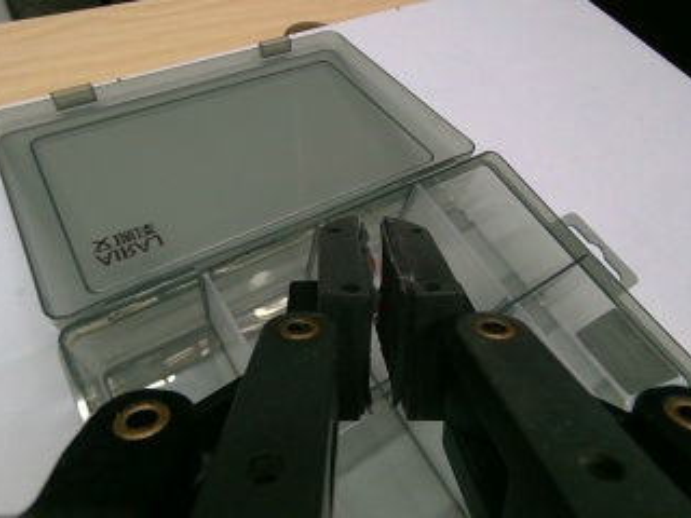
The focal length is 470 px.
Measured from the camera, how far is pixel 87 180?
0.21 m

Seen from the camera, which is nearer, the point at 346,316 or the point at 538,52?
the point at 346,316

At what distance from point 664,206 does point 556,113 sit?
8.9 centimetres

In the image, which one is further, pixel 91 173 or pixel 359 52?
pixel 359 52

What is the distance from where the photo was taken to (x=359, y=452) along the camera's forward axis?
0.586ft

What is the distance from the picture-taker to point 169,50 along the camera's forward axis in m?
0.30

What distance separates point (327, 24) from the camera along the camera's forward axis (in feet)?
1.06

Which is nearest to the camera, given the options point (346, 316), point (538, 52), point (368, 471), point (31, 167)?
point (346, 316)

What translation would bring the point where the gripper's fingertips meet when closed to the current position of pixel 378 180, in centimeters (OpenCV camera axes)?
(1.3, -3.5, 12.9)

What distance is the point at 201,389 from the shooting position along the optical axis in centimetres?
18.0

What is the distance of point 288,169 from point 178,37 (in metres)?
0.15

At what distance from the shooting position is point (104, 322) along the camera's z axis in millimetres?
157

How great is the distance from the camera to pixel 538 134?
11.82 inches

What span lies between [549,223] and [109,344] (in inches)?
7.39

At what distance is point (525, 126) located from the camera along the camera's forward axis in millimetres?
302

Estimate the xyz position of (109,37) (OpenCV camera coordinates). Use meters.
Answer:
(-0.152, -0.143, 0.299)

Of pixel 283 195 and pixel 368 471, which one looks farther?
pixel 283 195

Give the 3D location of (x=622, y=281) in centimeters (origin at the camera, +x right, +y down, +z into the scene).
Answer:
(12.1, 1.0, 20.4)

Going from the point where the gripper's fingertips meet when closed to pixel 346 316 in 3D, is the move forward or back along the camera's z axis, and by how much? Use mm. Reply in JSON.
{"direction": "back", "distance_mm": 28}

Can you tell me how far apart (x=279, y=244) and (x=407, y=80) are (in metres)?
0.17

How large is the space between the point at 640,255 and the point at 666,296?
0.085 feet

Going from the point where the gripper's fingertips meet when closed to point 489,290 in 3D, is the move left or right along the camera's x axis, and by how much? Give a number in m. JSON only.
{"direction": "right", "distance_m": 0.053}

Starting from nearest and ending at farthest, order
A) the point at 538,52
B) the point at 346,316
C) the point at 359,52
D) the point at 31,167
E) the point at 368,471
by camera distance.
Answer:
1. the point at 346,316
2. the point at 368,471
3. the point at 31,167
4. the point at 359,52
5. the point at 538,52

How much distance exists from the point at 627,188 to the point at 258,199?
22.7cm

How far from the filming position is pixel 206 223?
20.6cm

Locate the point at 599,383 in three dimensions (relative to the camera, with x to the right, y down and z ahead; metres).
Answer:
(0.116, 0.057, 0.214)

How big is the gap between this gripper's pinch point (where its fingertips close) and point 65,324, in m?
0.10
